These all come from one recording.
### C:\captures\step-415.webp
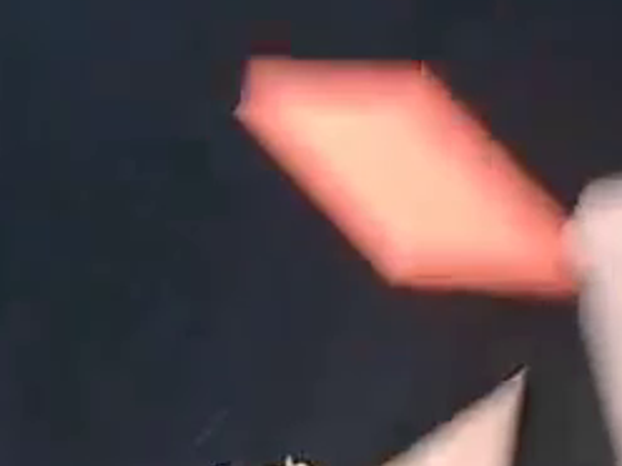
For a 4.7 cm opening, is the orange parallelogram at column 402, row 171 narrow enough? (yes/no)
Yes
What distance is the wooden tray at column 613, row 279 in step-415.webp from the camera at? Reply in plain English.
About 20.6 cm from the camera.
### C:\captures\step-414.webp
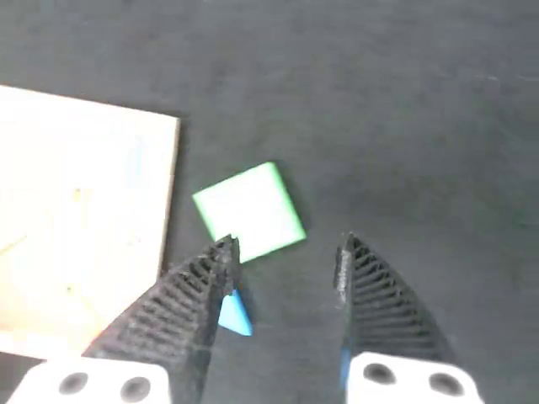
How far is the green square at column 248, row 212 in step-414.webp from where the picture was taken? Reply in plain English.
Roughly 16.4 cm.
